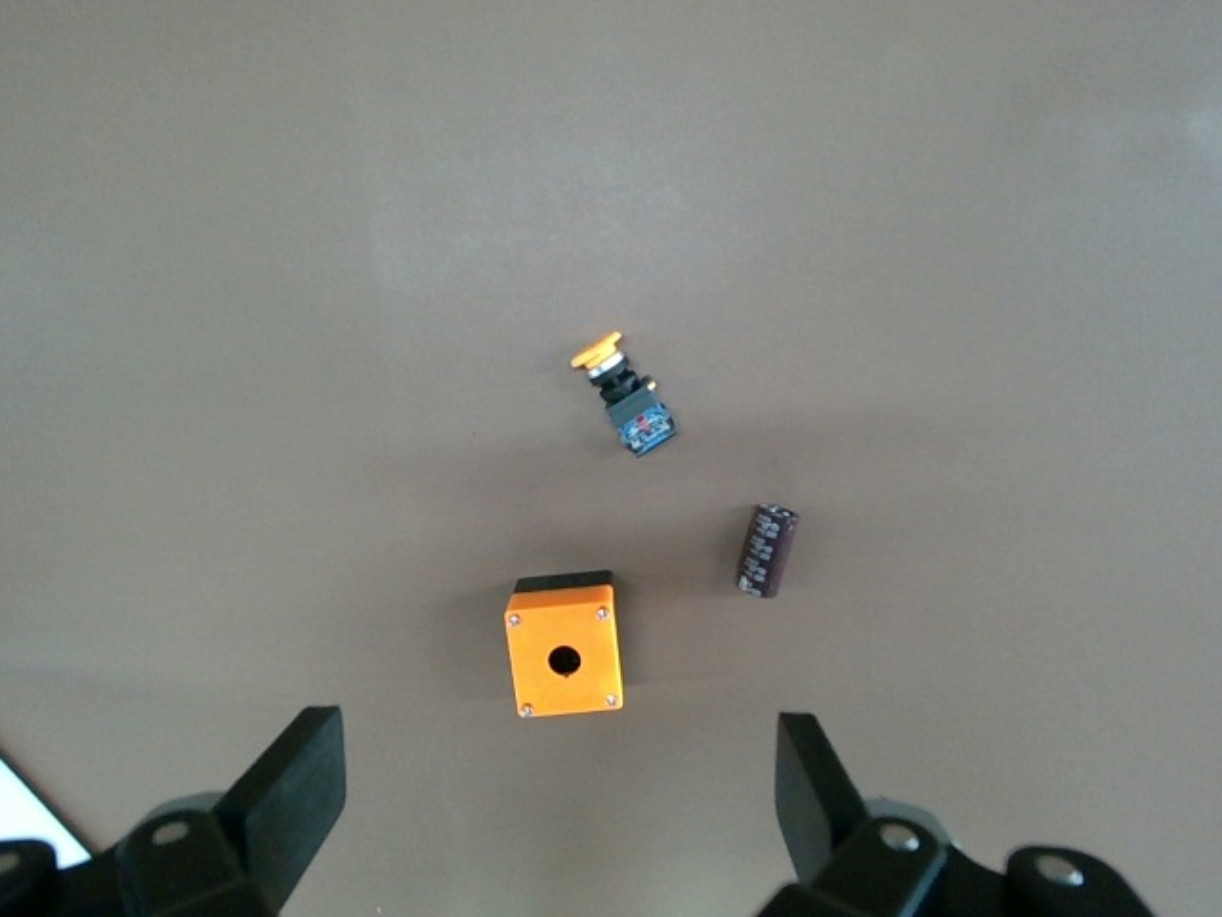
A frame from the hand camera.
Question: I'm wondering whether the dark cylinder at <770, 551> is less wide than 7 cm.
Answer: Yep

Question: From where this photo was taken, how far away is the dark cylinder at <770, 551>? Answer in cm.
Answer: About 51 cm

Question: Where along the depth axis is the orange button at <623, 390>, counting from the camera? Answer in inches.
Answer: About 19 in

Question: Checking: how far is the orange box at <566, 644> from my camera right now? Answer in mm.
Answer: About 487 mm

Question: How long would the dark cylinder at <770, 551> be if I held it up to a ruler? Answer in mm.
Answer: About 65 mm

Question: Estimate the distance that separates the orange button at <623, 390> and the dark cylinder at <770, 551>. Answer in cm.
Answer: About 15 cm

